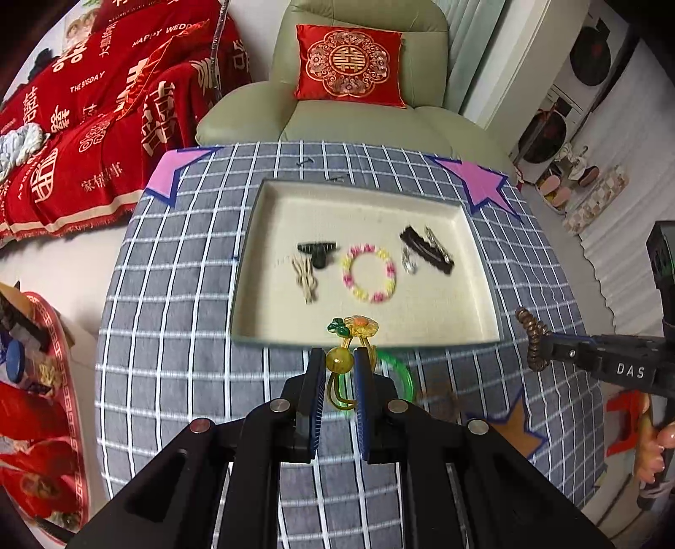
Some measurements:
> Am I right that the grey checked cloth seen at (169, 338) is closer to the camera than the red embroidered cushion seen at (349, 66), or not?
Yes
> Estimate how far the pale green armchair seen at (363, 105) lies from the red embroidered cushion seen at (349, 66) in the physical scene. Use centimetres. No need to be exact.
Around 17 centimeters
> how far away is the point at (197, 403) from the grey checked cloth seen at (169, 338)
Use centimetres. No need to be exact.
Around 8 centimeters
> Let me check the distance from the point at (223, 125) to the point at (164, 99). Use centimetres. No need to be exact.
Around 27 centimeters
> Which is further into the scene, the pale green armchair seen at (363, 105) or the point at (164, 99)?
The pale green armchair seen at (363, 105)
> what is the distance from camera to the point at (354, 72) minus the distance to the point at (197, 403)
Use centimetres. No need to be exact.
Around 49 centimeters
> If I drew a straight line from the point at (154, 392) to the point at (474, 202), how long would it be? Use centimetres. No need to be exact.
Around 55 centimeters
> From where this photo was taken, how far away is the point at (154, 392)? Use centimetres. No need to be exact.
Around 20 centimeters
